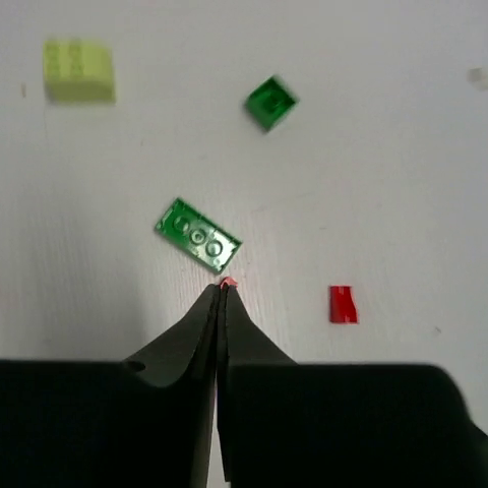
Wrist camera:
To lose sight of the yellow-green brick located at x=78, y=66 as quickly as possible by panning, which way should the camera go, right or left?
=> right
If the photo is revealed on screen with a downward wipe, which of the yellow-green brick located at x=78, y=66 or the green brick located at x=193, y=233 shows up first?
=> the yellow-green brick
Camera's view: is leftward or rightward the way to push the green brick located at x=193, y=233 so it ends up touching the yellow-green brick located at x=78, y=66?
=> leftward
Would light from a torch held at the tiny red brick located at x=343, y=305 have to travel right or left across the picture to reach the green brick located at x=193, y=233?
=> left
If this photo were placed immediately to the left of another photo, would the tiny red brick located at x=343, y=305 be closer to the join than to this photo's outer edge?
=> yes
